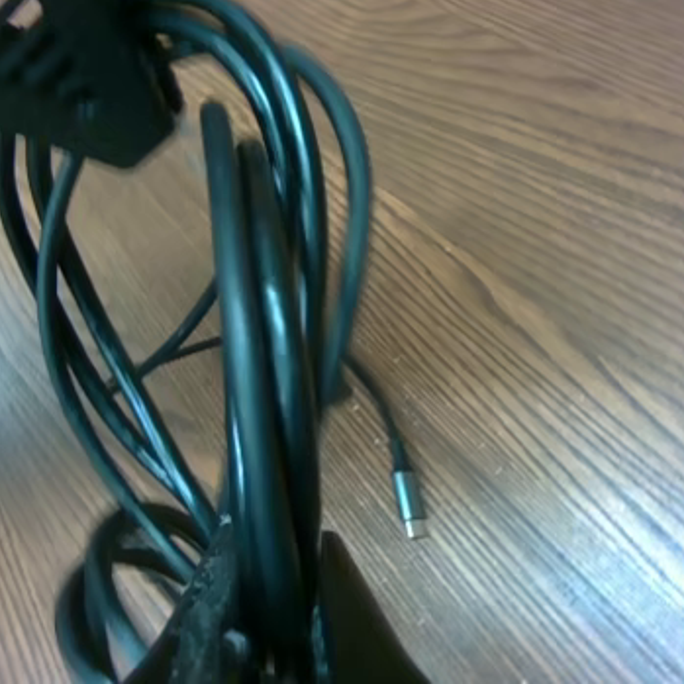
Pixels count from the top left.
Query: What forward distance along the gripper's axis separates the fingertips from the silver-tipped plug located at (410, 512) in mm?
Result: 147
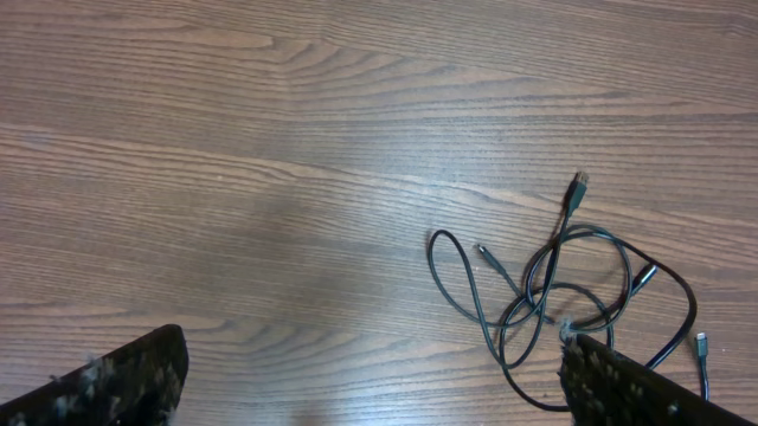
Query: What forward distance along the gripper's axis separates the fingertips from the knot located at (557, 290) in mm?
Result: 256
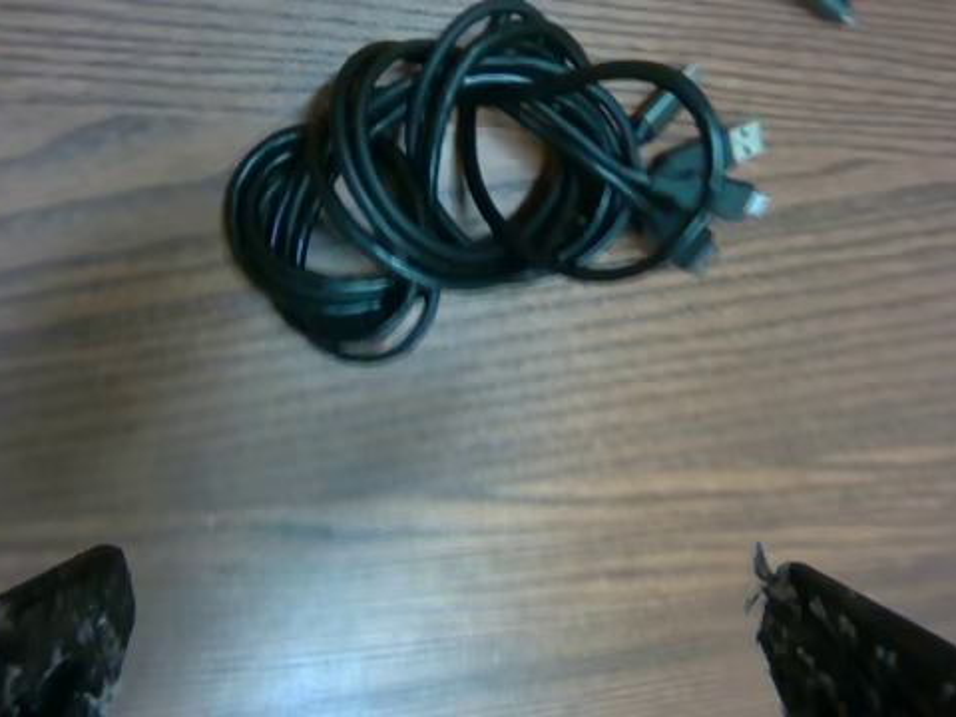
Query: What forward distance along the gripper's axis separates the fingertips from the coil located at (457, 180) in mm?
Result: 142
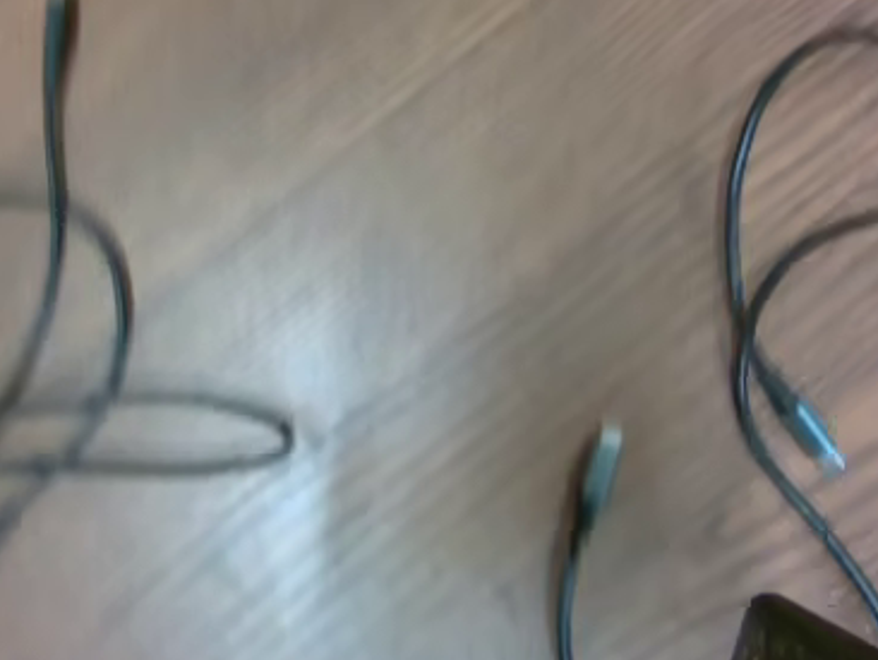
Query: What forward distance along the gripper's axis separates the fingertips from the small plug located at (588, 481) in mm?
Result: 178
